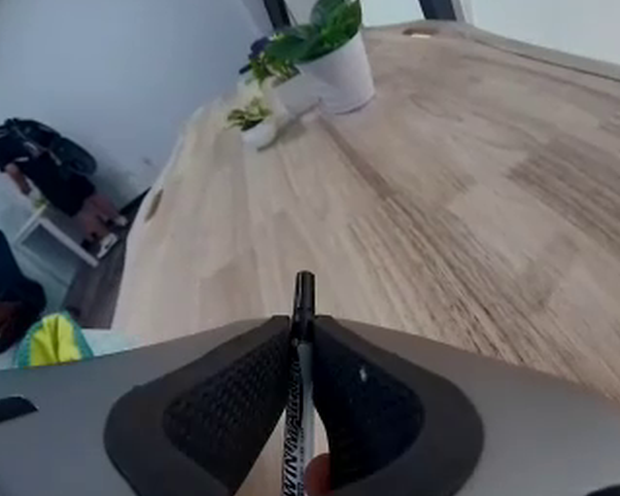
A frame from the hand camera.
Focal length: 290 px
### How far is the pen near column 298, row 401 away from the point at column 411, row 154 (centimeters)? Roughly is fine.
26 cm

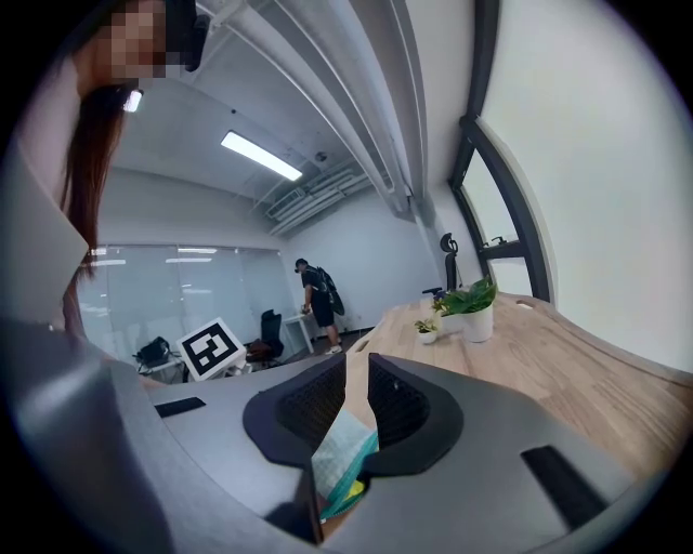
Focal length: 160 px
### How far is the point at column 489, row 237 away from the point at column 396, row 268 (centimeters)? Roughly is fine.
174 cm

